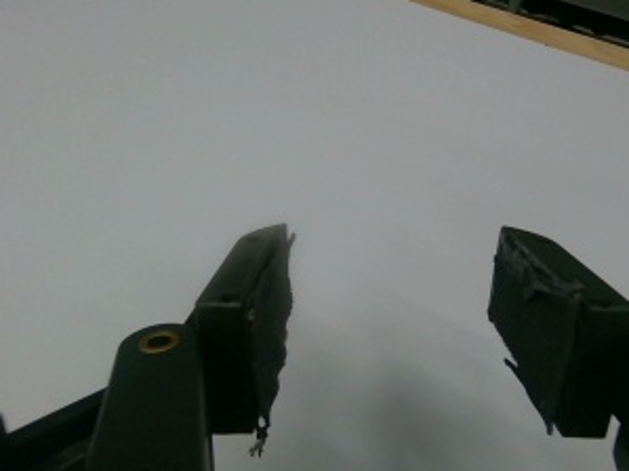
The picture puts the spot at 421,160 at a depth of 24.3 centimeters.
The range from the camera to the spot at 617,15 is 140.2 centimeters.
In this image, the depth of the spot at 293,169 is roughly 23.3 centimeters.
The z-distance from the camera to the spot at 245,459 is 14.2 centimeters.
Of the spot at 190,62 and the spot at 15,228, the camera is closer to the spot at 15,228.
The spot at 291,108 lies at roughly 26.9 centimeters from the camera.
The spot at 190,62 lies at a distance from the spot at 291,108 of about 7.9 centimeters.
